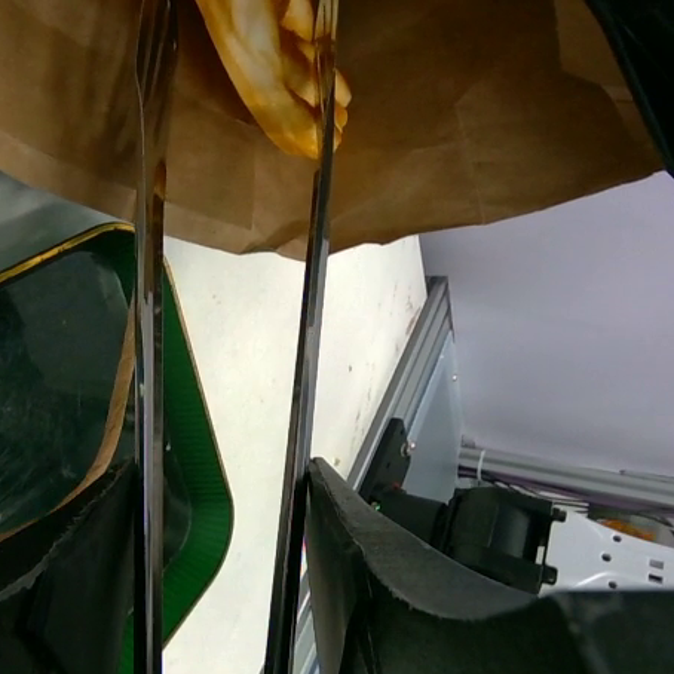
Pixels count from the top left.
Q1. Forward distance along the gripper's axis, fingertips to the paper bag at pixel (x=471, y=129)?
[a] 10.5 centimeters [b] 2.4 centimeters [c] 6.4 centimeters [d] 3.9 centimeters
A1. a

Q2. Compute the lateral displacement of the paper bag at pixel (x=471, y=129) from the center of the fingertips.
[a] 7.9 centimeters right [b] 7.9 centimeters left
A2. a

